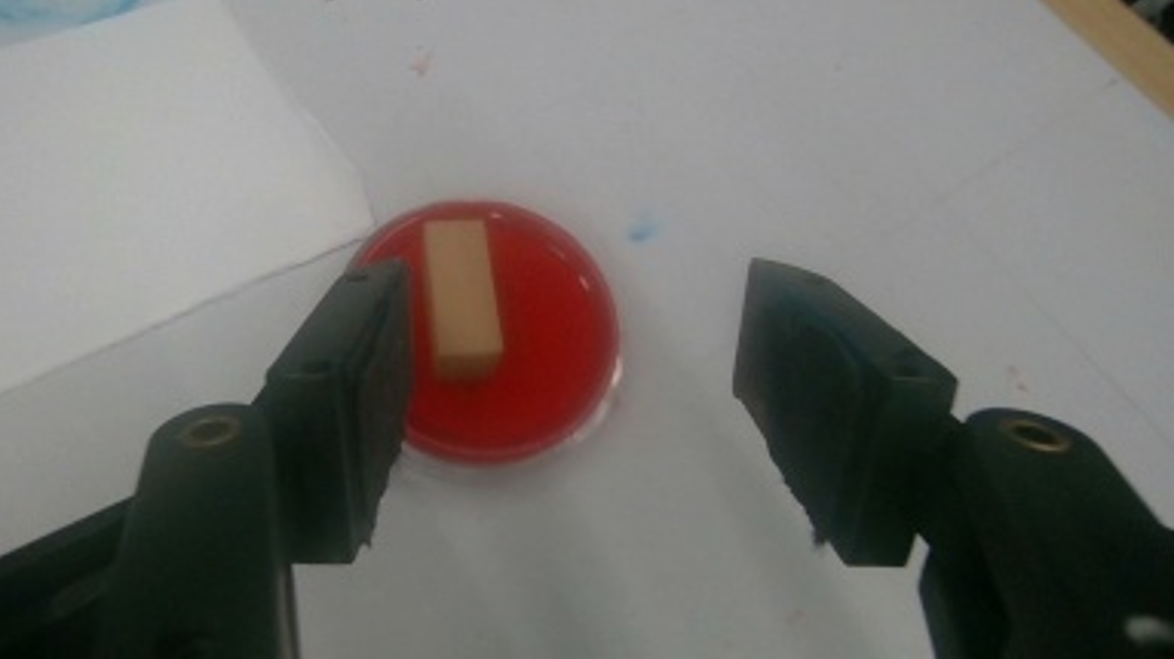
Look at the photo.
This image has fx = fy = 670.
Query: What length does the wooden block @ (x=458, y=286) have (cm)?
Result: 3.8 cm
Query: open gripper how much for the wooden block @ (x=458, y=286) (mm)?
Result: 17 mm
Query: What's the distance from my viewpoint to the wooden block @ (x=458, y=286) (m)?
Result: 0.159 m
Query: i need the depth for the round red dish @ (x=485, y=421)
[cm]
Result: 16.9 cm
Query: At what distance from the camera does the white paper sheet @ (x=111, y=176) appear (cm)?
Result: 19.4 cm
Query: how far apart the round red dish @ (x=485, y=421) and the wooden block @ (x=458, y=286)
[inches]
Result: 1.4 in
